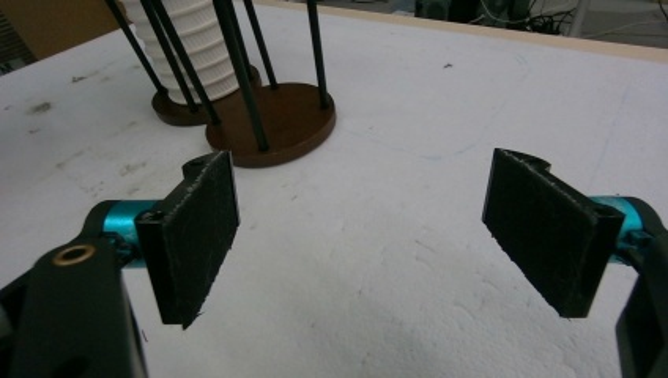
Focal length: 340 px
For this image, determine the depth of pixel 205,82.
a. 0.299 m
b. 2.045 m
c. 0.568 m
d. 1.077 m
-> a
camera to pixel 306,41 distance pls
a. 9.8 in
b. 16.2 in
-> b
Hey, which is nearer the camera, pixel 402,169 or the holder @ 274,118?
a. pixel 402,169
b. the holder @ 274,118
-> a
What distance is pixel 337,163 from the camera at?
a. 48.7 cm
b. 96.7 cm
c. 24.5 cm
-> c
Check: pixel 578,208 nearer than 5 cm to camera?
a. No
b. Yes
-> a
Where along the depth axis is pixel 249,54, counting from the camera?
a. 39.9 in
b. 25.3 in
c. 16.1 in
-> c
